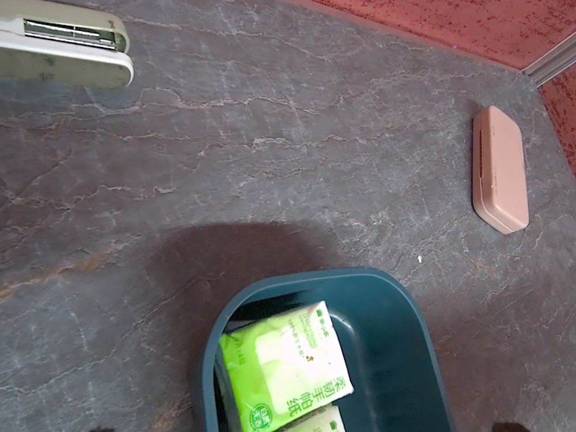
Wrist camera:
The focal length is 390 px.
If someone blew on the pink case seen at (500, 203) from the side facing away from the middle of the photo, which way would it drift in the image, right or left?
=> left
Would you be wrong to say the pink case seen at (500, 203) is in neither the centre nor the right of the picture?
=> yes
